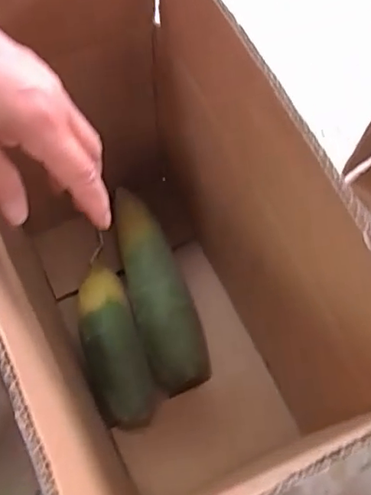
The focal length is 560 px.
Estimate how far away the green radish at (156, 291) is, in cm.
58.8
